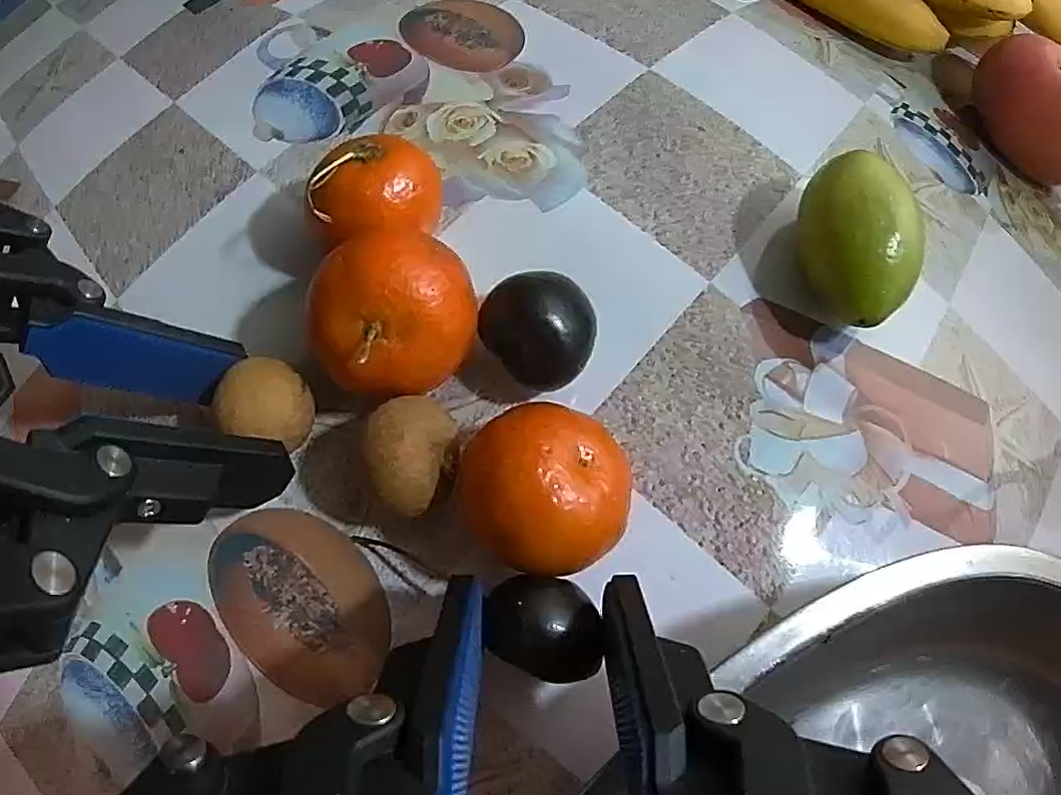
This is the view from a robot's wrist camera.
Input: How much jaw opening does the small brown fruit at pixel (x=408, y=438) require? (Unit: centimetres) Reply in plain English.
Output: The small brown fruit at pixel (x=408, y=438) is approximately 1.9 centimetres in width.
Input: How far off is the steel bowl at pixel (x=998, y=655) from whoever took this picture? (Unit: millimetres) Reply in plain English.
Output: The steel bowl at pixel (x=998, y=655) sits 132 millimetres from the camera.
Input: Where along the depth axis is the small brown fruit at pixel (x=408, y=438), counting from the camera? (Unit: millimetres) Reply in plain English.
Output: The small brown fruit at pixel (x=408, y=438) appears at a camera distance of 128 millimetres.
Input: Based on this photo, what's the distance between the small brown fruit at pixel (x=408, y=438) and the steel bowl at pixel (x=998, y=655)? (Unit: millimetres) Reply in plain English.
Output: The actual distance between the small brown fruit at pixel (x=408, y=438) and the steel bowl at pixel (x=998, y=655) is close to 171 millimetres.
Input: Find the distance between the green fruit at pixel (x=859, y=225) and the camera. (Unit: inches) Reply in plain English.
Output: The camera sees the green fruit at pixel (x=859, y=225) at a depth of 5.5 inches.
